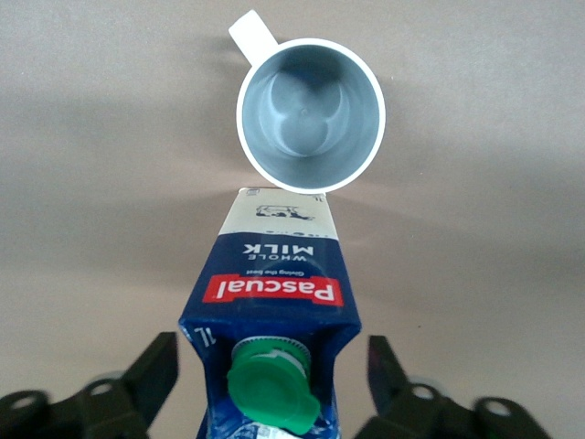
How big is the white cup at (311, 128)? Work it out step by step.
Actual span: about 8.1 cm
Edge pixels: (305, 38), (316, 193)
Apparent span = sqrt((316 - 305)^2 + (193 - 38)^2) = 155 px
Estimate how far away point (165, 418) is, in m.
0.086
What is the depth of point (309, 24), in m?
0.260
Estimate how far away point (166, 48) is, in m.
0.265
